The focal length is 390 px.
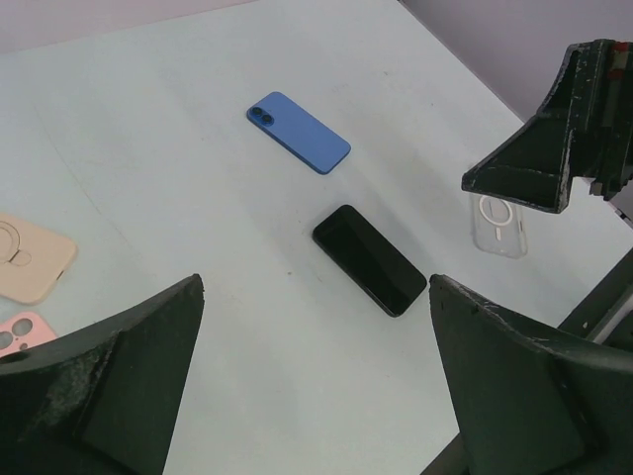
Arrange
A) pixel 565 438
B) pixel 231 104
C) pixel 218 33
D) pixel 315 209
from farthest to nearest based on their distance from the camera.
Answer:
pixel 218 33 > pixel 231 104 > pixel 315 209 > pixel 565 438

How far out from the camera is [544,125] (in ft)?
0.81

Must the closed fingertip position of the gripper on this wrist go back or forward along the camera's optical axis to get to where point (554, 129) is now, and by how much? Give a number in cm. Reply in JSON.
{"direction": "forward", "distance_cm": 9.5}

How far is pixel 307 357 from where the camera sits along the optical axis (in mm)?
408

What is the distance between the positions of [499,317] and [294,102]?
0.53 metres

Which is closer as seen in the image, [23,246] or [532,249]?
[23,246]

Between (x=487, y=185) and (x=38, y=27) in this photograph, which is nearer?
(x=487, y=185)

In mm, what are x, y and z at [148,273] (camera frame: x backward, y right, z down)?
(-411, -183, 35)

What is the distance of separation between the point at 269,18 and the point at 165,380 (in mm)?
686

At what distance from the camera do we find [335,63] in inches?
25.06

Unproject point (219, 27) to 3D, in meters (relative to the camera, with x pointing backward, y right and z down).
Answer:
(-0.615, -0.162, -0.342)

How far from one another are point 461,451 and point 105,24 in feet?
2.34

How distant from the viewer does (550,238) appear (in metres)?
0.57

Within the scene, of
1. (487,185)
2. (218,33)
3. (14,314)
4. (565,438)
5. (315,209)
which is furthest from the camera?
(218,33)

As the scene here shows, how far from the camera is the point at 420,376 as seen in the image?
0.43 m

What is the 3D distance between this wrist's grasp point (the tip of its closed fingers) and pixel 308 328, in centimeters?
28.5

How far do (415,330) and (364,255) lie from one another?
4.16 inches

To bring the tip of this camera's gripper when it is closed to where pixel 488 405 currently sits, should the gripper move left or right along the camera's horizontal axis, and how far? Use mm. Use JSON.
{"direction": "right", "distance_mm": 45}

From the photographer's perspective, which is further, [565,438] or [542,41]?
[542,41]

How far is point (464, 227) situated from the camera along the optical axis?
538mm

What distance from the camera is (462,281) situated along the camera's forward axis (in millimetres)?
496

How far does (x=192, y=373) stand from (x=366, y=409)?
0.18m

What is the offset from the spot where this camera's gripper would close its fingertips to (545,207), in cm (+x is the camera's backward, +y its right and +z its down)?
(-11.1, 15.5, -4.0)

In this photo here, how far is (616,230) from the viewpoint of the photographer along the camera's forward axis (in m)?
0.61

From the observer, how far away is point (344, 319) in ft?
1.44

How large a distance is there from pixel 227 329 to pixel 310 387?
10.4cm

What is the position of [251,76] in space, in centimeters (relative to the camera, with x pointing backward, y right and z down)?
(-58.0, -10.3, -24.7)
